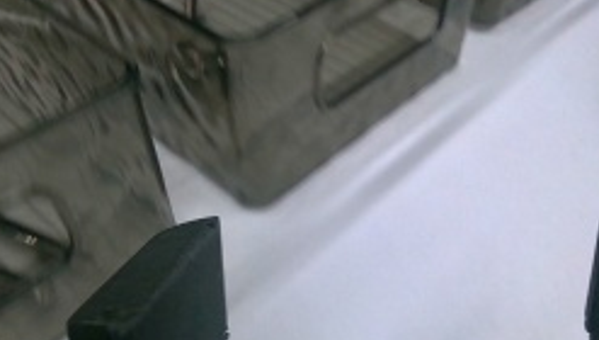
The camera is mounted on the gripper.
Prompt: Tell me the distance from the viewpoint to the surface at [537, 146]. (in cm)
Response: Approx. 24.0 centimetres.

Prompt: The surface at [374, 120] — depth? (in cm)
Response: Approx. 24.5 centimetres.

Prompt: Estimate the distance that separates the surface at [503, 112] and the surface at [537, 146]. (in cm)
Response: Approx. 2.7 centimetres.

